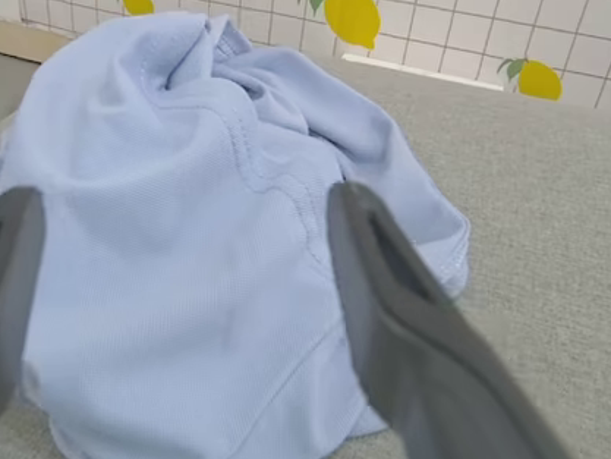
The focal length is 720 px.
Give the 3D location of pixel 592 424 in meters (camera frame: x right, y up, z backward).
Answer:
(0.099, -0.068, -0.284)

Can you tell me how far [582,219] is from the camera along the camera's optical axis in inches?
15.14

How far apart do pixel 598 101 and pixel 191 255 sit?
872 mm

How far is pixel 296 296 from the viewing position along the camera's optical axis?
26.1cm

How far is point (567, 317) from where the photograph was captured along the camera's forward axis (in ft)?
1.066

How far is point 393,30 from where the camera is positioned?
1.019 meters

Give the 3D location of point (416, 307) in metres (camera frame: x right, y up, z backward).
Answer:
(0.013, -0.009, -0.091)

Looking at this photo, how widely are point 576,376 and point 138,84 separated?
201 mm

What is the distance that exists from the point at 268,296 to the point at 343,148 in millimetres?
146

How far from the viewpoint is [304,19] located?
1.045 m

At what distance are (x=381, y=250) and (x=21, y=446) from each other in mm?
193

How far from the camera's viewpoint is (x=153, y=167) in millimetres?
246

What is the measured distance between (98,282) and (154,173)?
0.042 metres

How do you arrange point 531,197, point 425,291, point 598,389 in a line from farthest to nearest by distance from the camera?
point 531,197
point 598,389
point 425,291

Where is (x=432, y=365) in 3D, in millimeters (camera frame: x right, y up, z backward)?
(13, -15, -84)

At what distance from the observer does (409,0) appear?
99.1cm

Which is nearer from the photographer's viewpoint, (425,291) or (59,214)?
(425,291)

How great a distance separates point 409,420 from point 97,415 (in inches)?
6.24

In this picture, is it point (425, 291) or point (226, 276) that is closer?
point (425, 291)

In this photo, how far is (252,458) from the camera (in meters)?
0.244

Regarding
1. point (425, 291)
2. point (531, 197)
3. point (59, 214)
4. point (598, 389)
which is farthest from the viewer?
point (531, 197)

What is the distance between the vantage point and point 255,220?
25.9 centimetres
